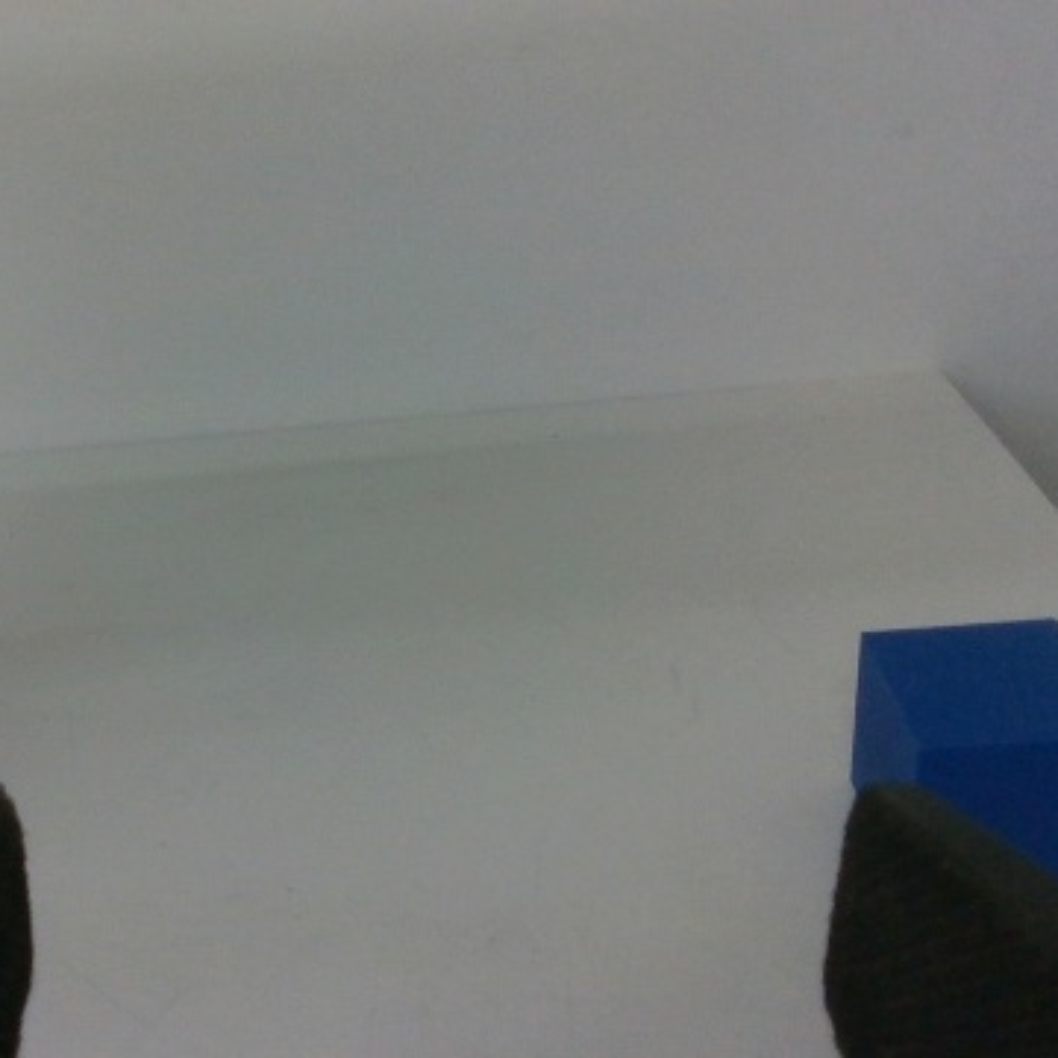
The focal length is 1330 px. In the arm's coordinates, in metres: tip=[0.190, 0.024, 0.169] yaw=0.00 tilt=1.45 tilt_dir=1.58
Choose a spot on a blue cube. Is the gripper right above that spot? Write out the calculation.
Blue cube: pixel (994, 747)
Spot straight below the gripper: below the picture
Offset right in the picture ≈ 0.129 m
Offset up in the picture ≈ 0.159 m
Picture right, in the arm's axes = (cos(yaw), sin(yaw)) = (cos(0.00), sin(0.00)) = (1.000, 0.000)
Picture up, in the arm's axes = (-sin(yaw), cos(yaw)) = (0.000, 1.000)
Move = offset right · picture right + offset up · picture up = 0.129 · (1.000, 0.000) + 0.159 · (0.000, 1.000) = (0.129, 0.159) m
Goal = tip + move = (0.190, 0.024) + (0.129, 0.159) = (0.319, 0.183) m
Distance to move = √(0.129² + 0.159²) = 0.205 m
Lined up (within 0.02 m)? 0.205 ≥ 0.02, so no
